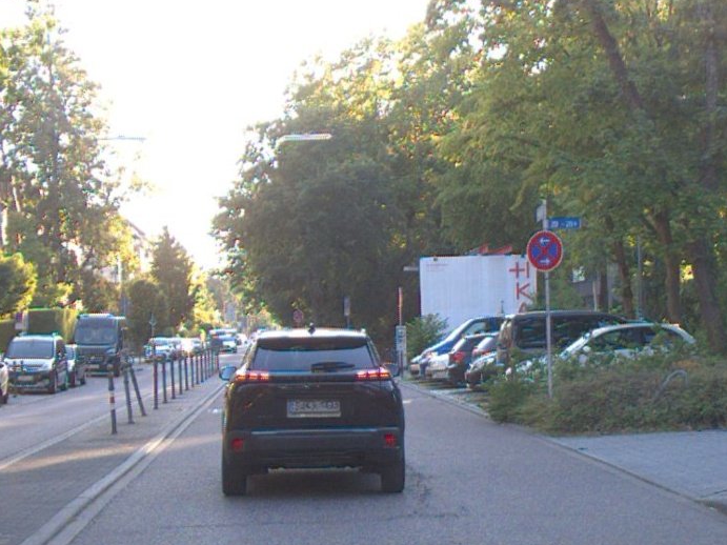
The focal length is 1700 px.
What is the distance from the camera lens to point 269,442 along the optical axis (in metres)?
15.4

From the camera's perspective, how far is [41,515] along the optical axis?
47.8 feet

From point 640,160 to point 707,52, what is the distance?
9.60 feet

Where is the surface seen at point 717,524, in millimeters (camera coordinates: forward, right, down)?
(13040, 2744, 1863)

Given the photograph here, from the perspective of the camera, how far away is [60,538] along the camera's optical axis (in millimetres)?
13203

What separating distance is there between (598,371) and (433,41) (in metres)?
13.1

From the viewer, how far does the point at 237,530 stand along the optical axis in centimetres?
1328

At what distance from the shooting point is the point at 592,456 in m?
20.5

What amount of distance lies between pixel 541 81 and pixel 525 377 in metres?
10.6

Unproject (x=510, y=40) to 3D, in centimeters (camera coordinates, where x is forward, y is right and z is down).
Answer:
(3623, 315, -470)

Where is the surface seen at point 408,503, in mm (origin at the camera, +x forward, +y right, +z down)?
(15299, 413, 1989)

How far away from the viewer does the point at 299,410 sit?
50.6ft

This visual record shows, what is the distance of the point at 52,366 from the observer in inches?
2156

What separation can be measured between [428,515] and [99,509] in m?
3.01

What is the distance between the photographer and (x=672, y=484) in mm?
16470

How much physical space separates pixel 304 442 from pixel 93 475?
13.9 feet

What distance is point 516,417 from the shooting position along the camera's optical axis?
92.2 feet
